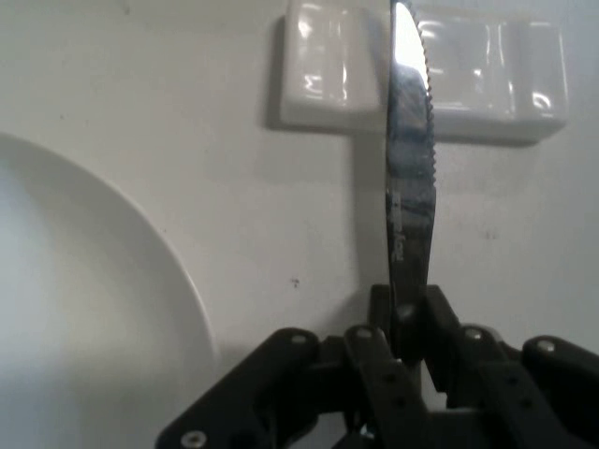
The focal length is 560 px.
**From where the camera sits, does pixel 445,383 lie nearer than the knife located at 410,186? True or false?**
True.

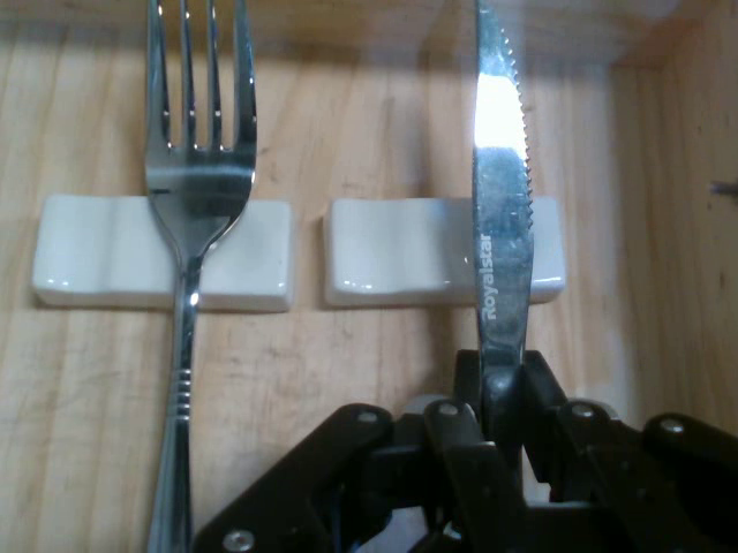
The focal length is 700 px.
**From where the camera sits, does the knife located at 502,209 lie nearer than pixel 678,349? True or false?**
True.

